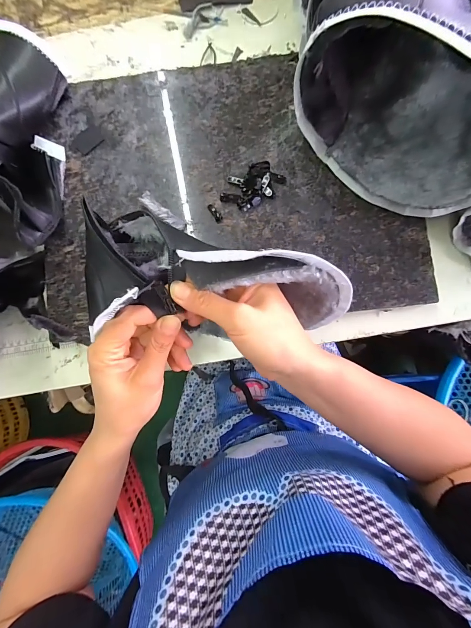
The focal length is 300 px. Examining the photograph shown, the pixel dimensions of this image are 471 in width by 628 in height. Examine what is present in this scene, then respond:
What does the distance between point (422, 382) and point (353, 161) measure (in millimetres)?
531

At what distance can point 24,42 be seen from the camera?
0.385m

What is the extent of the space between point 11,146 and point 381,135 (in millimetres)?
441

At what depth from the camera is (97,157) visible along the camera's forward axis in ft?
1.305

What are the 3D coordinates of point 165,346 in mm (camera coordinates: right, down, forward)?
(-57, 27, 245)

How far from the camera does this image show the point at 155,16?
430 mm

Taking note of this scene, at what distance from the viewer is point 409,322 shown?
0.386 metres

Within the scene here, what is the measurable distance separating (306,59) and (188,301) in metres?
0.271

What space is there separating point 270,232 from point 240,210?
5.0 cm

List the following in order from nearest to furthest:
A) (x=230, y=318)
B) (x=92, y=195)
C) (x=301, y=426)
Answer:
(x=230, y=318)
(x=92, y=195)
(x=301, y=426)

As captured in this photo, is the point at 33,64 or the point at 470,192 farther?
the point at 33,64

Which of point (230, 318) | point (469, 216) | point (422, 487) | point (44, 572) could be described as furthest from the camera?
point (469, 216)

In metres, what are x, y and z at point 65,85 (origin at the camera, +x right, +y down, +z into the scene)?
(-0.225, -0.302, 0.394)

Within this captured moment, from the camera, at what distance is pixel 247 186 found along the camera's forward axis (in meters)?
0.383

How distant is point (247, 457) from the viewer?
0.350 metres

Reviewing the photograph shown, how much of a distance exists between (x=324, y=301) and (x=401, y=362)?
3.097ft

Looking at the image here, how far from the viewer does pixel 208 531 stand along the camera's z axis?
248 mm

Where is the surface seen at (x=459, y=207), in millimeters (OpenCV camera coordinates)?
(251, -119, 334)

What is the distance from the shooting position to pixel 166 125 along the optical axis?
39.6 cm

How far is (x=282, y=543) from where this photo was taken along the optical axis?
0.210 meters

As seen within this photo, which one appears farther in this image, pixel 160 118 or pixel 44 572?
pixel 160 118

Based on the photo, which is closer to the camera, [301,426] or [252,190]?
[252,190]

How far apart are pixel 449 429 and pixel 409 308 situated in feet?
0.524
